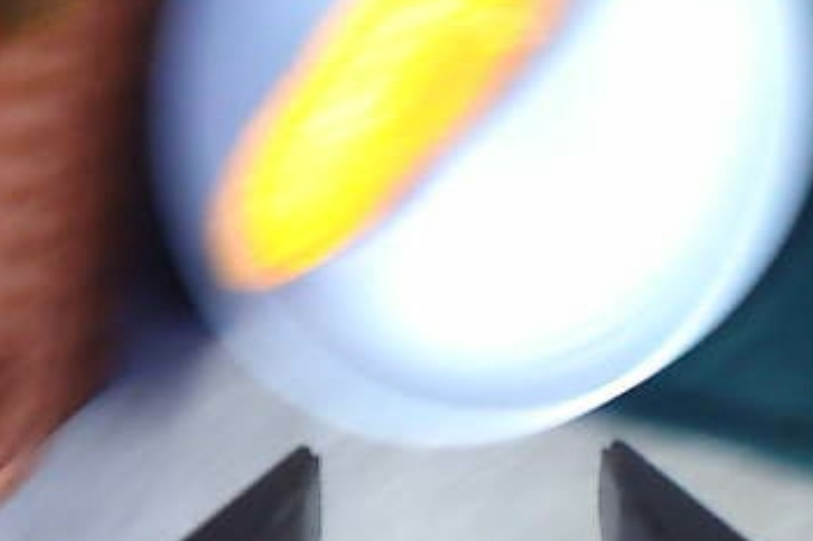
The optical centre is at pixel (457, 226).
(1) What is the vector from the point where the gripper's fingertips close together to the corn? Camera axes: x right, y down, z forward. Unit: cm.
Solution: -1.9, -6.7, 15.8
